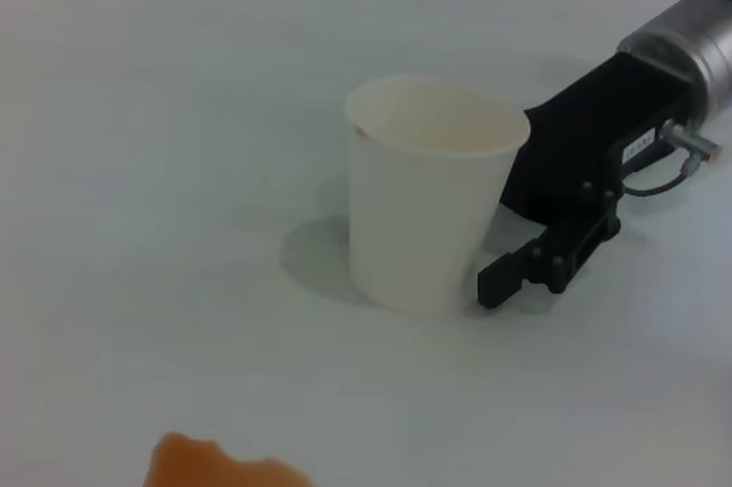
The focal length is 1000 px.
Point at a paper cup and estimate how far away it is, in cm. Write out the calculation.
Pixel: (422, 209)
Edges: (365, 295), (452, 83)
Size in the image = sqrt((452 - 365)**2 + (295 - 83)**2) = 229 px
Physical size ~ 9.6 cm
Distance = focal length * physical size / size in the image = 1000 * 9.6 / 229 = 41.9 cm
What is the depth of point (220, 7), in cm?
69.2
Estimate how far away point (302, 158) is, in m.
0.526
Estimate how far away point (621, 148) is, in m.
0.427
